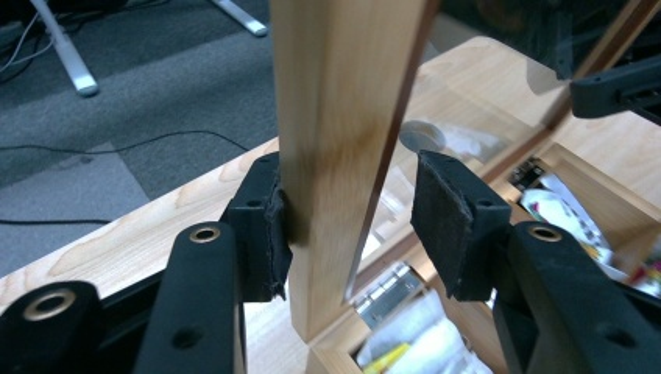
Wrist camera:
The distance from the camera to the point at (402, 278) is 17.4 cm.
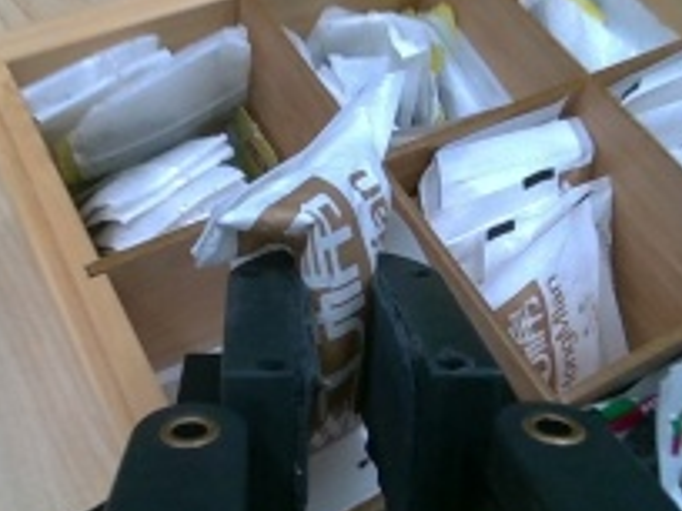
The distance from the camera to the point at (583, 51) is 25.0 cm.
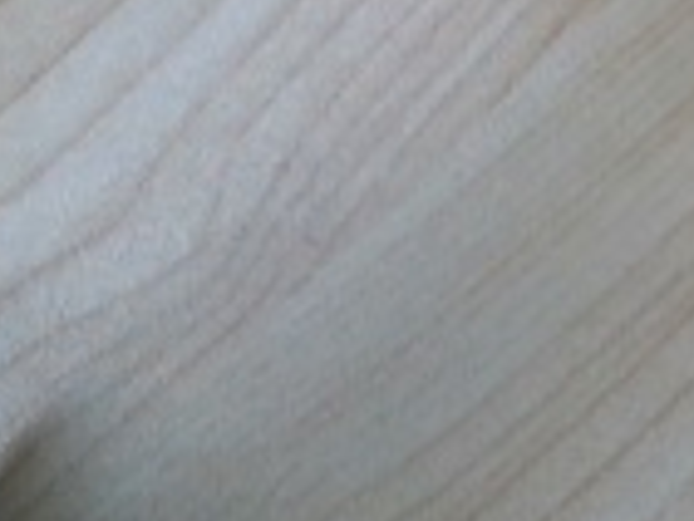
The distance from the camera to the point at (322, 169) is 11.5 cm.
